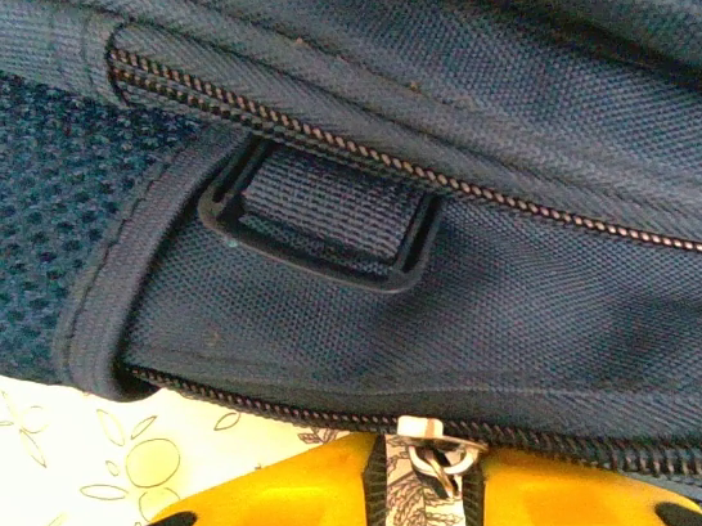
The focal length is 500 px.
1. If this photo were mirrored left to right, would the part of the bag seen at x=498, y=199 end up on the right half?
no
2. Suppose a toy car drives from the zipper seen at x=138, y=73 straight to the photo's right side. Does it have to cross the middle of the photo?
yes
